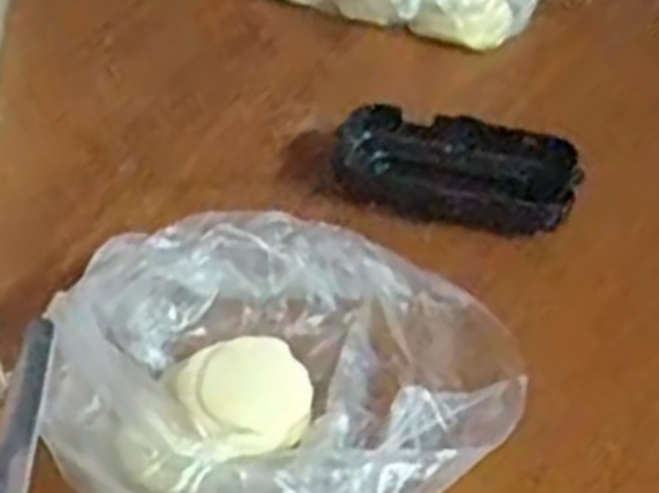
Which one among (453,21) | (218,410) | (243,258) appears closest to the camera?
(218,410)

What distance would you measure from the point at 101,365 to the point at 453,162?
0.211 meters

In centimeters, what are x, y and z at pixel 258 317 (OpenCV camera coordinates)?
(-3.0, 3.0, 46.5)

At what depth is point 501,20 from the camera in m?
0.620

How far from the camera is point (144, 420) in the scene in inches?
15.61

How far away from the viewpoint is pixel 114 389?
1.313ft

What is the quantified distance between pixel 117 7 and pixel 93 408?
31.6 cm

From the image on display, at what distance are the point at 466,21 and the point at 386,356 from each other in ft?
0.769

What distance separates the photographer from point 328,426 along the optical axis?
419 mm

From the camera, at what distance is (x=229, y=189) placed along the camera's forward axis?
0.532 meters

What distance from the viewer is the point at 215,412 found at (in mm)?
422

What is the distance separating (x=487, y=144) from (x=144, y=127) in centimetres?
17.1

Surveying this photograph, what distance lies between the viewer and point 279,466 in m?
0.379

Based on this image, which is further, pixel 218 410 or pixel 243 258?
pixel 243 258

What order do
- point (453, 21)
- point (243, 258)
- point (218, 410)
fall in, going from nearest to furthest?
point (218, 410)
point (243, 258)
point (453, 21)

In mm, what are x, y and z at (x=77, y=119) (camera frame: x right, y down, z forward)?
(-131, -66, 574)

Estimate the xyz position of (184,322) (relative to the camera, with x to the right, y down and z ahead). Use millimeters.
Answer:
(-60, 31, 461)

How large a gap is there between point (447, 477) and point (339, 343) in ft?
0.300

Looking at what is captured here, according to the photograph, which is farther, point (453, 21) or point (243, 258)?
point (453, 21)

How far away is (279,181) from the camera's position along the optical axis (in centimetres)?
53.6

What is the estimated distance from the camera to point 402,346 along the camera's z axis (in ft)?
1.509

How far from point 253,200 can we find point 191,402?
13.5 cm
